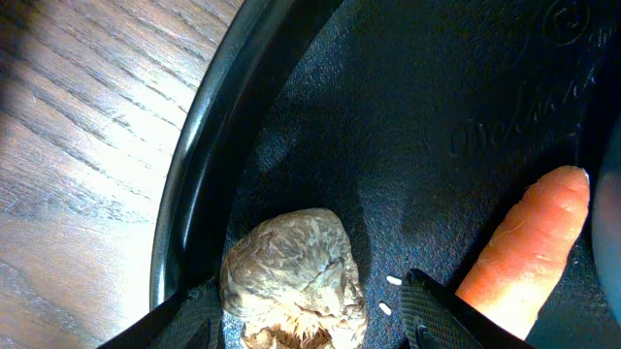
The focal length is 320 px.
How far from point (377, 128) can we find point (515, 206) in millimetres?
55

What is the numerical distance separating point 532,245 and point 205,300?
0.097m

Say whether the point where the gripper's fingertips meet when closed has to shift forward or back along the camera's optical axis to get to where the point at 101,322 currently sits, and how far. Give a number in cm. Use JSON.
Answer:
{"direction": "forward", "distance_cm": 2.0}

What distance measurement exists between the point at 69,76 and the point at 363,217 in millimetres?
95

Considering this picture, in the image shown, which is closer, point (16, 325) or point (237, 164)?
point (237, 164)

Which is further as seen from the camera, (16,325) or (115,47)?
(16,325)

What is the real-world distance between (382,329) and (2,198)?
0.137 metres

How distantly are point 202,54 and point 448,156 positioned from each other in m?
0.080

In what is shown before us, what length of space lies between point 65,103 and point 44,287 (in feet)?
0.220

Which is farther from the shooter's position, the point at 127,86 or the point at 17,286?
the point at 17,286

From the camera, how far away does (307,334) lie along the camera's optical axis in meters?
0.100

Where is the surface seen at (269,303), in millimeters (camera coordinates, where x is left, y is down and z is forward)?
(12, 34, 84)

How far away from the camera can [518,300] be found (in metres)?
0.098

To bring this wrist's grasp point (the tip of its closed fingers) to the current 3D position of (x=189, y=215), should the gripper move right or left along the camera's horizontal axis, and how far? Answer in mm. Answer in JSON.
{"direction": "left", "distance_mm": 31}

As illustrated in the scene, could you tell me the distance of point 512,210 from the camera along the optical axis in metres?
0.104

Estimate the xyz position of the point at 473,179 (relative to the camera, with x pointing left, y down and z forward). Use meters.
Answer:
(-0.053, 0.001, 0.104)

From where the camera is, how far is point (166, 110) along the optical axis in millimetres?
90

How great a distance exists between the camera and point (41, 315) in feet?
0.368

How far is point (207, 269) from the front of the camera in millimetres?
98

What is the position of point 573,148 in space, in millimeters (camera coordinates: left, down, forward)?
(-87, -9, 103)

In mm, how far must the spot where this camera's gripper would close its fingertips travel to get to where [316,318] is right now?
9

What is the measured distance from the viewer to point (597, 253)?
99 mm

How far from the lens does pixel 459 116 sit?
0.096 metres

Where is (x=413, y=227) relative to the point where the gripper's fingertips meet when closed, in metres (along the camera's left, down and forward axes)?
(-0.036, -0.016, 0.013)

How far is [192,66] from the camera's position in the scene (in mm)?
86
